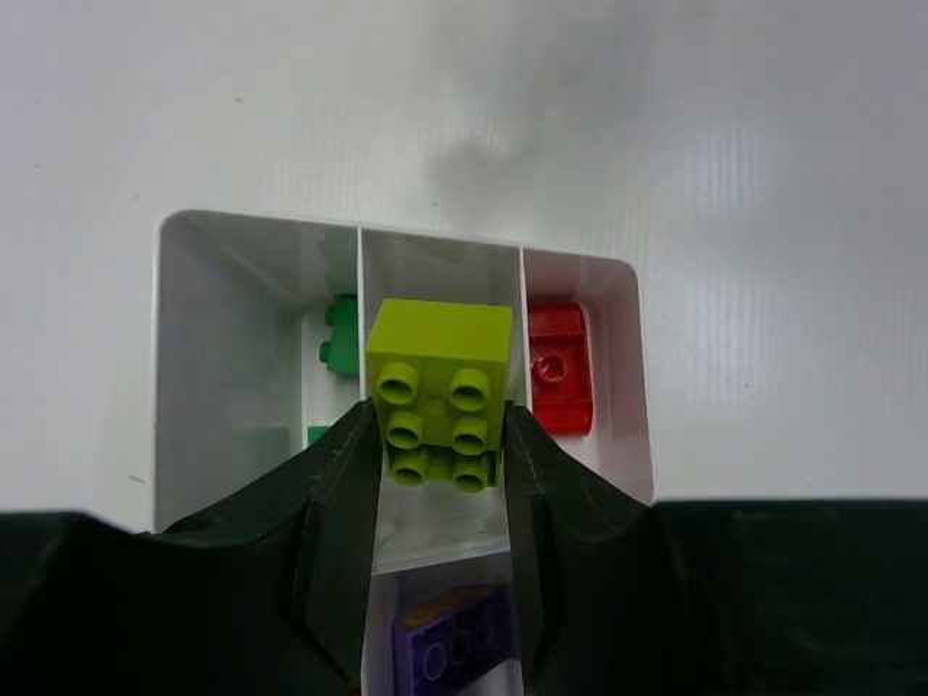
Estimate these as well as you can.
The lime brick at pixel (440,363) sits 1.2 inches from the gripper's fingertips.
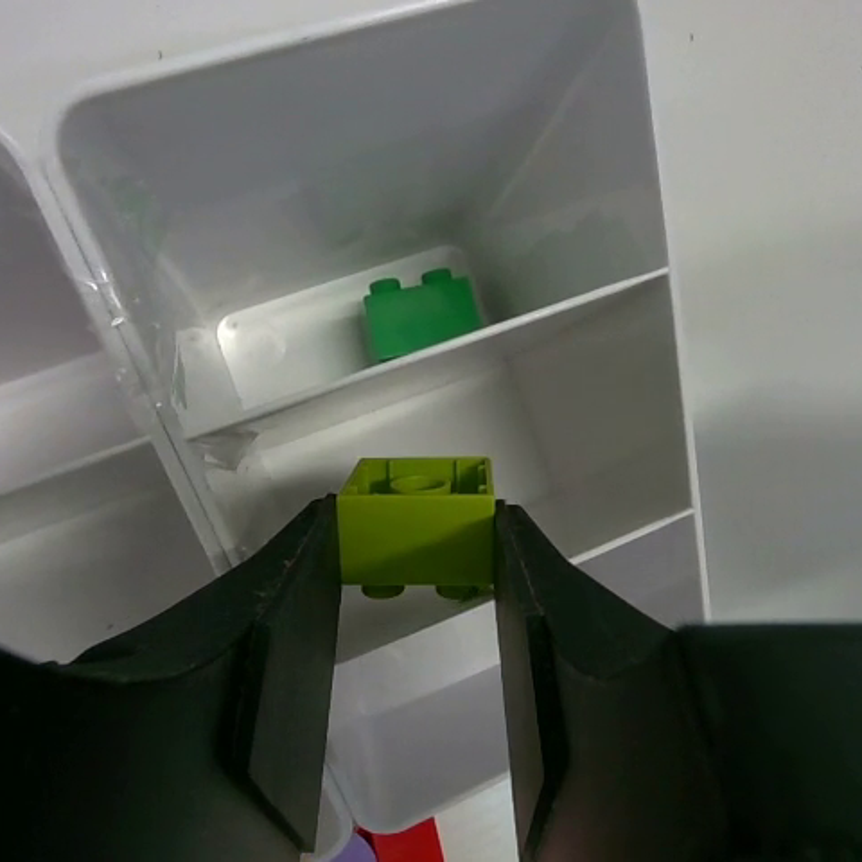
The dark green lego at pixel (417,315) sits 3.0 inches from the gripper's fingertips.
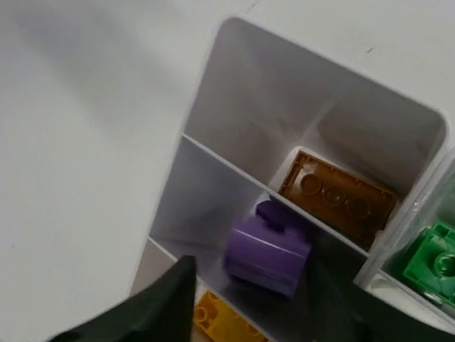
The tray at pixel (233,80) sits 3.2 inches from the gripper's fingertips.
